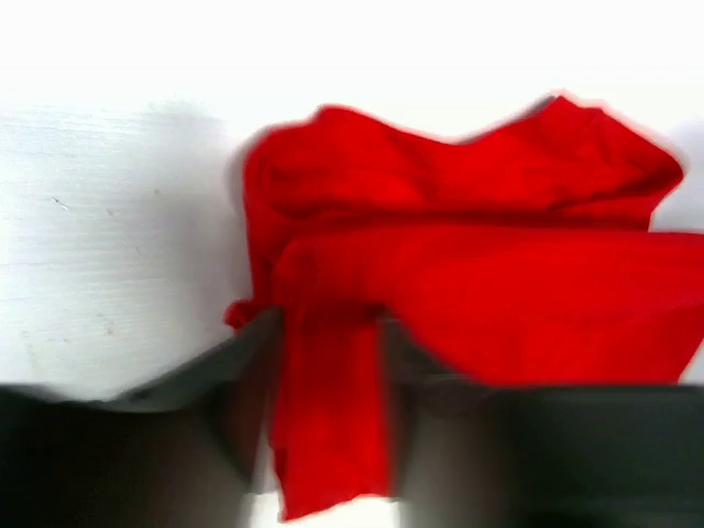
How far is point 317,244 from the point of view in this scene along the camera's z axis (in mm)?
179

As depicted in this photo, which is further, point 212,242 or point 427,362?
point 212,242

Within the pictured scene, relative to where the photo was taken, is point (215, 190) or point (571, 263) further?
point (571, 263)

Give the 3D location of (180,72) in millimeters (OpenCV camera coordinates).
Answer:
(-64, -77, 168)

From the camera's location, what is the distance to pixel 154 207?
0.597 feet

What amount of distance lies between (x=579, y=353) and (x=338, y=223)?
6.69 inches

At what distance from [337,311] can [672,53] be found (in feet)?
0.789

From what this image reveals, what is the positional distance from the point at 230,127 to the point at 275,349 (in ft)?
0.329

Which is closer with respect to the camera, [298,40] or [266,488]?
[298,40]

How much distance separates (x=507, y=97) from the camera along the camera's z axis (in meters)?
0.217

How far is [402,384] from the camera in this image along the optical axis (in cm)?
8.4

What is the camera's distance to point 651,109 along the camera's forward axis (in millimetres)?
250

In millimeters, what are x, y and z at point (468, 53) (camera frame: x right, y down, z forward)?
(59, -102, 203)

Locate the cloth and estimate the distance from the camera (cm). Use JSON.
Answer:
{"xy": [331, 418], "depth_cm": 20.7}

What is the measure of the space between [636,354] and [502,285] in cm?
12.8

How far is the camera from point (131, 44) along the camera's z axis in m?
0.160

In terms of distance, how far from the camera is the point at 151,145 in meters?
0.174

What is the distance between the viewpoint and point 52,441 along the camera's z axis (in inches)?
1.56
